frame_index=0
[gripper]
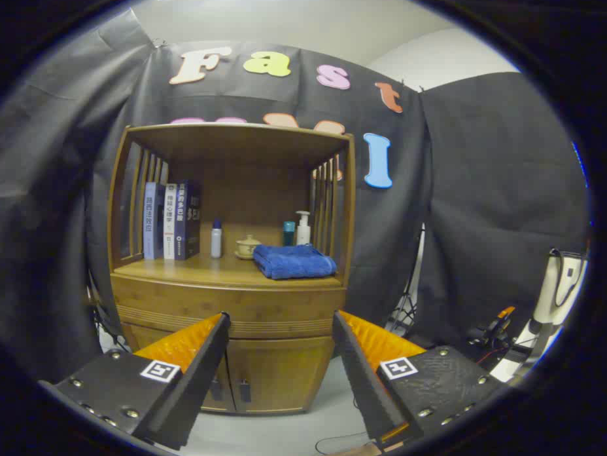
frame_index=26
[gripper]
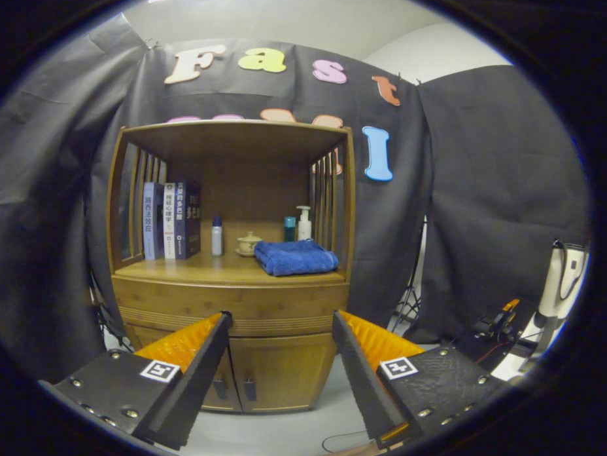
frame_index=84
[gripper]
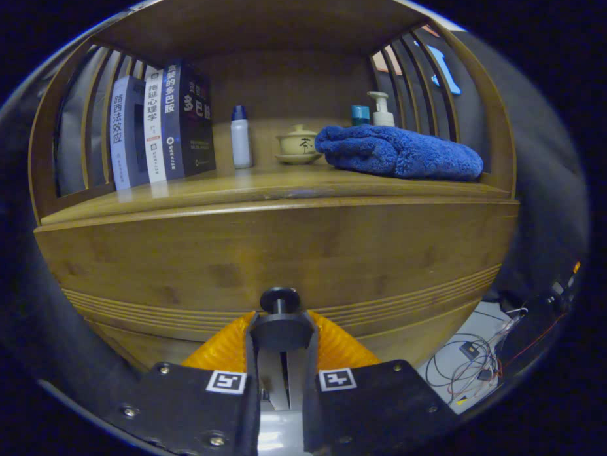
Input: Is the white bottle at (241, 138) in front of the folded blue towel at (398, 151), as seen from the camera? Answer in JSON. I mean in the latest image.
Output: {"result": false}
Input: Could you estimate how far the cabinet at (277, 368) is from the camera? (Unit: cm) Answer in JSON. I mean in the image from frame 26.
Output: {"result_cm": 44.1}
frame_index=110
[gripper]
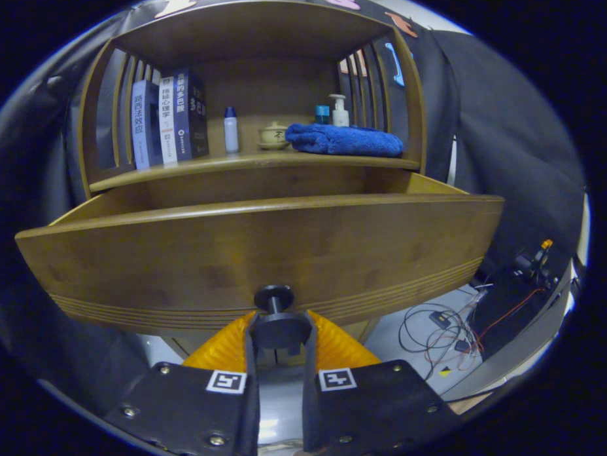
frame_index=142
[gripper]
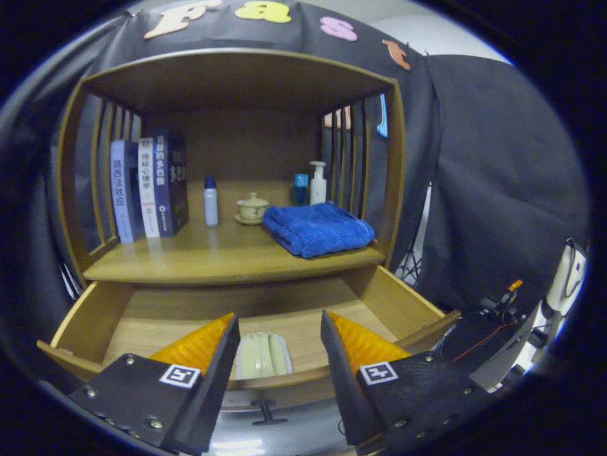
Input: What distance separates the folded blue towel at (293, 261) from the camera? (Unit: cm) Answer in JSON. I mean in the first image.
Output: {"result_cm": 47.3}
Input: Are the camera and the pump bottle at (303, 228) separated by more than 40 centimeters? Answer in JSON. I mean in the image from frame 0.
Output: {"result": true}
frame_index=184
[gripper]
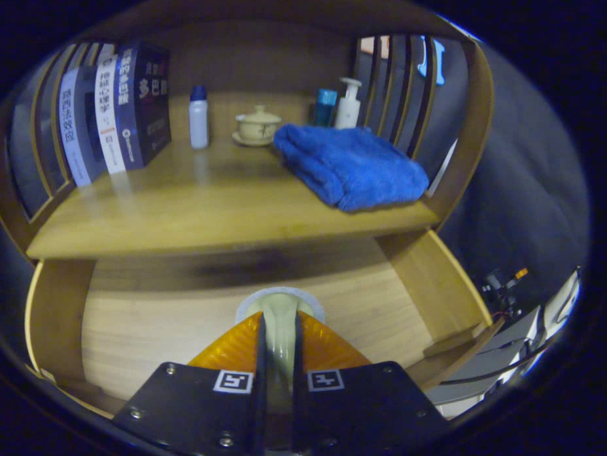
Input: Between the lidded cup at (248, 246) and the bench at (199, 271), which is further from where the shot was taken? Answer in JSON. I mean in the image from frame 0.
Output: {"result": "lidded cup"}
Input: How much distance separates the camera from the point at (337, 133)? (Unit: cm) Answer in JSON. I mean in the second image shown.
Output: {"result_cm": 46.4}
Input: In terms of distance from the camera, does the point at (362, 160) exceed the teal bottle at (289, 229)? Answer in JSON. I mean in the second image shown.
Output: {"result": true}
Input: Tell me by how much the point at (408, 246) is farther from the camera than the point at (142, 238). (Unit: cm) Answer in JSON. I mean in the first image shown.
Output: {"result_cm": 55.1}
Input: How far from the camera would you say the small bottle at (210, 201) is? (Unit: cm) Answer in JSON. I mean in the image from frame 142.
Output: {"result_cm": 46.8}
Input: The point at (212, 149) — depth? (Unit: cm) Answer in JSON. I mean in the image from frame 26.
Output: {"result_cm": 55.6}
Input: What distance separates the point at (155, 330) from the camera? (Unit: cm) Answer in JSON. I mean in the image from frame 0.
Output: {"result_cm": 34.6}
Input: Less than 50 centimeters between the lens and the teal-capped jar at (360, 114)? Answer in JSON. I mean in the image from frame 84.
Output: {"result": true}
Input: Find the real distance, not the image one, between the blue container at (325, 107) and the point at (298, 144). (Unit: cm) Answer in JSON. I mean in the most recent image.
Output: {"result_cm": 18.5}
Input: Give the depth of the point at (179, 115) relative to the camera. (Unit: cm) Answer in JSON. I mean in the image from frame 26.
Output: {"result_cm": 63.7}
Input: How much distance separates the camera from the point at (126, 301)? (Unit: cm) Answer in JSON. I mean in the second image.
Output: {"result_cm": 33.1}
